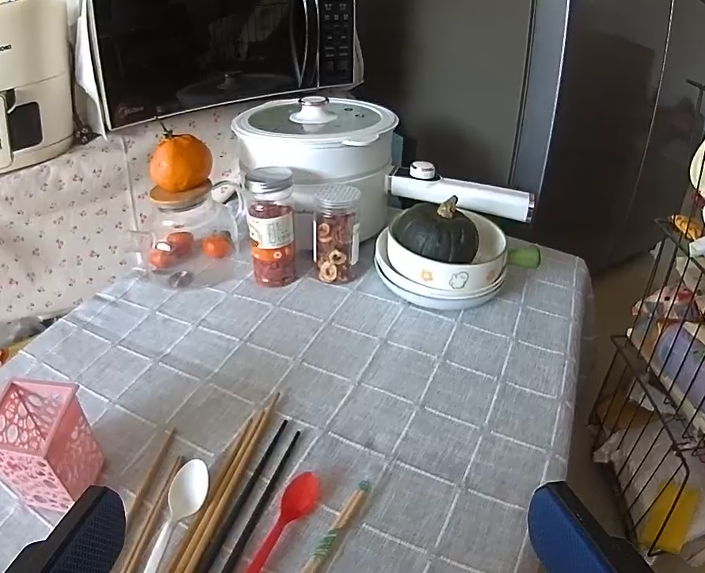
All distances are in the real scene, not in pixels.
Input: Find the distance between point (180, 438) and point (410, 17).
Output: About 88.6 cm
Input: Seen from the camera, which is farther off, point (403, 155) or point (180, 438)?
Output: Point (403, 155)
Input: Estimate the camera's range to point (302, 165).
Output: About 60.3 cm
